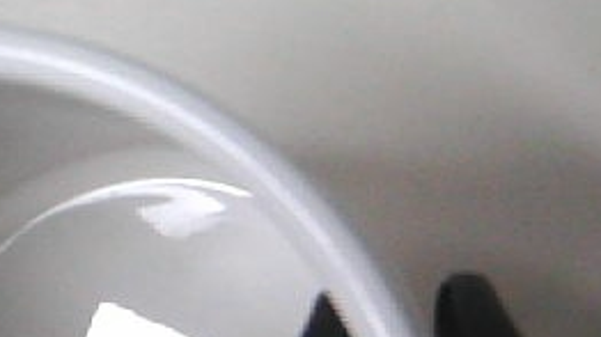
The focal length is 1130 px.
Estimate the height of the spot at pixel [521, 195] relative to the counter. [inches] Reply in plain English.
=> Its height is 0.0 inches.
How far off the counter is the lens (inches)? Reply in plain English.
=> It's 8.3 inches up.
